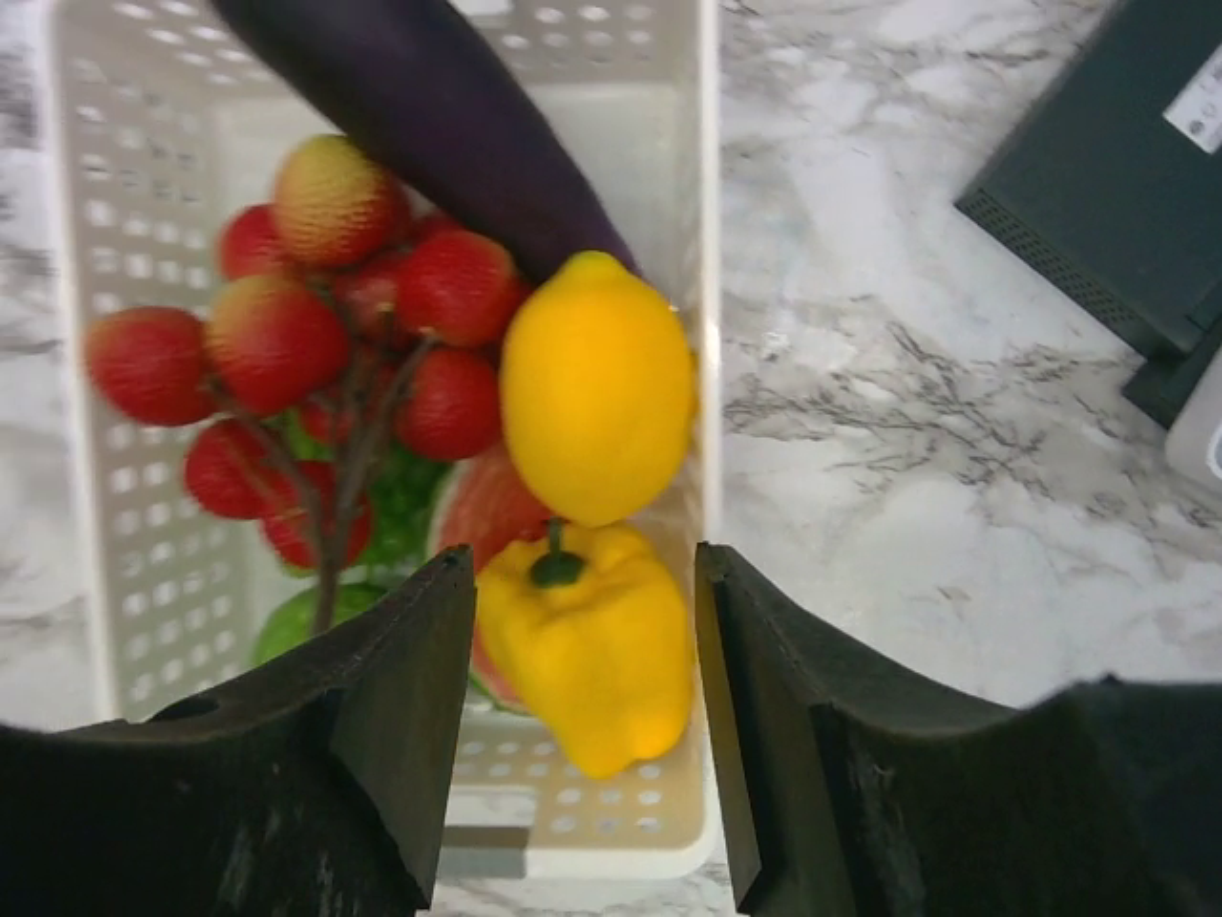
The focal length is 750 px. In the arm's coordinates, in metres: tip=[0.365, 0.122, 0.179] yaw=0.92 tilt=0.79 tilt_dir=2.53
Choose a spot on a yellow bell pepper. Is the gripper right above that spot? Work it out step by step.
Yellow bell pepper: at (583, 625)
Where the gripper would land: (613, 502)
Gap right in the image ≈ -0.011 m
Gap up in the image ≈ -0.041 m
Image right, in the arm's axes = (cos(yaw), sin(yaw)) = (cos(0.92), sin(0.92)) = (0.606, 0.796)
Image up, in the arm's axes = (-sin(yaw), cos(yaw)) = (-0.796, 0.606)
Move = gap right · image right + gap up · image up = -0.011 · (0.606, 0.796) + (-0.041) · (-0.796, 0.606) = (0.026, -0.034) m
New position = tip + move = (0.365, 0.122) + (0.026, -0.034) = (0.391, 0.088) m
Length of the move = √(0.026² + (-0.034)²) = 0.043 m
Lined up (within 0.02 m)? 0.043 ≥ 0.02, so no
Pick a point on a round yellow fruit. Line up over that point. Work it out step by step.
Round yellow fruit: at (596, 358)
Where the gripper would land: (613, 502)
Gap right in the image ≈ -0.003 m
Gap up in the image ≈ 0.045 m
Image right, in the arm's axes = (cos(yaw), sin(yaw)) = (cos(0.92), sin(0.92)) = (0.606, 0.796)
Image up, in the arm's axes = (-sin(yaw), cos(yaw)) = (-0.796, 0.606)
Move = gap right · image right + gap up · image up = -0.003 · (0.606, 0.796) + 0.045 · (-0.796, 0.606) = (-0.038, 0.025) m
New position = tip + move = (0.365, 0.122) + (-0.038, 0.025) = (0.327, 0.147) m
Length of the move = √((-0.038)² + 0.025²) = 0.045 m
Lined up before moving (within 0.02 m)? 0.045 ≥ 0.02, so no
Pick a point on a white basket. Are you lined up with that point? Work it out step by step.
White basket: at (172, 128)
Where the gripper would land: (613, 502)
Gap right in the image ≈ -0.167 m
Gap up in the image ≈ 0.138 m
Image right, in the arm's axes = (cos(yaw), sin(yaw)) = (cos(0.92), sin(0.92)) = (0.606, 0.796)
Image up, in the arm's axes = (-sin(yaw), cos(yaw)) = (-0.796, 0.606)
Move = gap right · image right + gap up · image up = -0.167 · (0.606, 0.796) + 0.138 · (-0.796, 0.606) = (-0.211, -0.049) m
New position = tip + move = (0.365, 0.122) + (-0.211, -0.049) = (0.154, 0.073) m
Length of the move = √((-0.211)² + (-0.049)²) = 0.217 m
Lined up (within 0.02 m)? 0.217 ≥ 0.02, so no
